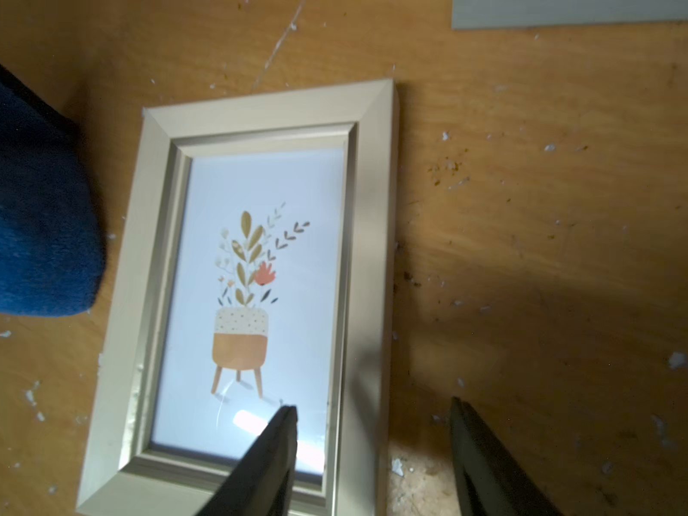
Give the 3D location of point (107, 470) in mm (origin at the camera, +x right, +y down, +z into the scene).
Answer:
(-109, 92, 141)

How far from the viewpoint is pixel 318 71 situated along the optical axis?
16.7 cm

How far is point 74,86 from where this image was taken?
223 millimetres

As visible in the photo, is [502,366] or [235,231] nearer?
[502,366]

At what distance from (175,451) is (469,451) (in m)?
0.140

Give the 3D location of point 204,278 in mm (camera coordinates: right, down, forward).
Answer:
(-74, 10, 160)

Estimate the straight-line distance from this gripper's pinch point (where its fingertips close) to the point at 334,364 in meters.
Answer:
0.035

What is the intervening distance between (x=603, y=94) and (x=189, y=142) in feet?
0.687

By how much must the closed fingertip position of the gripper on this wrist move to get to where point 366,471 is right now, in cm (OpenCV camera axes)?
(0.2, 2.6, 1.6)

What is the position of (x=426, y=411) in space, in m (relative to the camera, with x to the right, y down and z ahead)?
(0.036, 0.062, 0.123)

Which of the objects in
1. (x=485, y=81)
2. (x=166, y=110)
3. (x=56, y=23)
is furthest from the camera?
(x=56, y=23)

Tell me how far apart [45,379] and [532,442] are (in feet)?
0.884

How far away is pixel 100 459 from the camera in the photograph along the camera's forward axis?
14.4 cm

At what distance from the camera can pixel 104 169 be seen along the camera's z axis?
202 millimetres

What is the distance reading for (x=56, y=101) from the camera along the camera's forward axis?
0.740ft

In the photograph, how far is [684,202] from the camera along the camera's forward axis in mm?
108

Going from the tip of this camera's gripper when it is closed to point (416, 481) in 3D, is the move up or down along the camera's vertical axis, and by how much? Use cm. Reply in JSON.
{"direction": "down", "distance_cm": 3.8}

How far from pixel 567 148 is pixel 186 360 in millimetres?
206

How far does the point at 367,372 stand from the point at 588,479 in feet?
0.299

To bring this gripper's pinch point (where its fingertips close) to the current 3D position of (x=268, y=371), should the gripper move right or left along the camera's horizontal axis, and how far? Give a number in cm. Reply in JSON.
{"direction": "left", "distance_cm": 4.2}

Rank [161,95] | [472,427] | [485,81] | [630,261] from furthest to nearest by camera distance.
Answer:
[161,95], [485,81], [630,261], [472,427]

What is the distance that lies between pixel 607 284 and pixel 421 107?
11.2cm

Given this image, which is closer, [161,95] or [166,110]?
[166,110]

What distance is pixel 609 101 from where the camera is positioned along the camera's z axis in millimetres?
121

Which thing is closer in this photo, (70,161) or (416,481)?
(416,481)

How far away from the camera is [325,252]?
0.473 feet

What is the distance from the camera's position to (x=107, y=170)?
0.661 ft
